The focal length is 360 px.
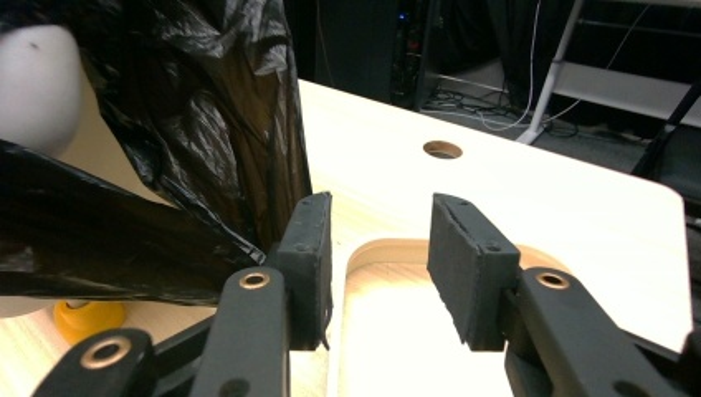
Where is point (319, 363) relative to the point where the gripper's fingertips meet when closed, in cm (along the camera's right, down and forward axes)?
(-2.7, 9.7, 11.2)

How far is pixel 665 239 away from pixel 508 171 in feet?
0.51

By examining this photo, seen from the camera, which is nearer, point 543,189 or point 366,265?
point 366,265

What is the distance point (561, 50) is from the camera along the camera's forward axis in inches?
65.89

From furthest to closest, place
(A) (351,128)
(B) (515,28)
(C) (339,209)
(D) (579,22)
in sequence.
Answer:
(B) (515,28) → (D) (579,22) → (A) (351,128) → (C) (339,209)

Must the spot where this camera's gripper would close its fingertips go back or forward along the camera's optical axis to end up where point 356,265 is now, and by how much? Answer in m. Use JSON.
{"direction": "forward", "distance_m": 0.170}

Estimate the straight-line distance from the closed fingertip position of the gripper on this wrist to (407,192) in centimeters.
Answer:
26.9

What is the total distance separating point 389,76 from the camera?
181.0cm

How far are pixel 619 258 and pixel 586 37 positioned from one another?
1.77 metres

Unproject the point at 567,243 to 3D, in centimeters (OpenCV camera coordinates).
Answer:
(19.5, 4.1, 31.9)

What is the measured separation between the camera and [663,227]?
0.34 m

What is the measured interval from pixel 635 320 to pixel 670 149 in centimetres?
90.5

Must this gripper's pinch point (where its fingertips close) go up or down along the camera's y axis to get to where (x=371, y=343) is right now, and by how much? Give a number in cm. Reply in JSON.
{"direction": "down", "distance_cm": 8.9}

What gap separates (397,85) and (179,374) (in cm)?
200.8

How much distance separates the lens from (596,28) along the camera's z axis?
1606 mm

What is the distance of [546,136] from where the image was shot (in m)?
1.94

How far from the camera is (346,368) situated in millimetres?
222

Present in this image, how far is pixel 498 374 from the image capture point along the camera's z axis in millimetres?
221

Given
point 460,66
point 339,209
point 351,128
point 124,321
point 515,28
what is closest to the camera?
point 124,321

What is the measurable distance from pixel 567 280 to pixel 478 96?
2466 millimetres

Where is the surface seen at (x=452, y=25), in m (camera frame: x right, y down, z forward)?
(0.608, -1.021, 2.119)

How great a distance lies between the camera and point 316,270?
0.247 ft

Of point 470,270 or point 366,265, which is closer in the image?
point 470,270

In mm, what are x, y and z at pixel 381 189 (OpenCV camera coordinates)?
(33, -9, 378)

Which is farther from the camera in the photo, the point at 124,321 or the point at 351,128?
the point at 351,128

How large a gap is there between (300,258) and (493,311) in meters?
0.04

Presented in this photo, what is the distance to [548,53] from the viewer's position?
185.8cm
